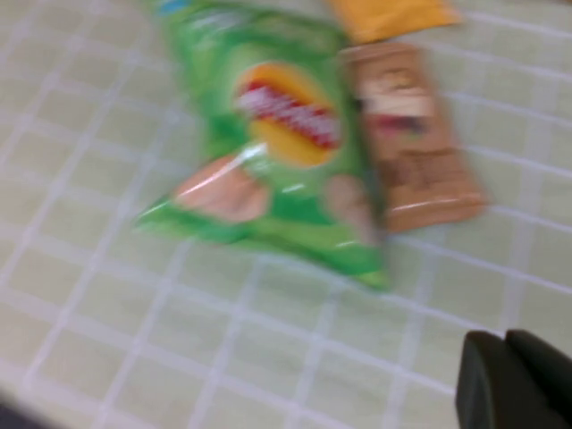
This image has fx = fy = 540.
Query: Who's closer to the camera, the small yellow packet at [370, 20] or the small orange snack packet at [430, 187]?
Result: The small orange snack packet.
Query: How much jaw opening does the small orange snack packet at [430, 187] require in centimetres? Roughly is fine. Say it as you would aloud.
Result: Five centimetres.
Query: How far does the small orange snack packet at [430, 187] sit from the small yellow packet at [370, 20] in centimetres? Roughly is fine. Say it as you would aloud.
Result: Fourteen centimetres.
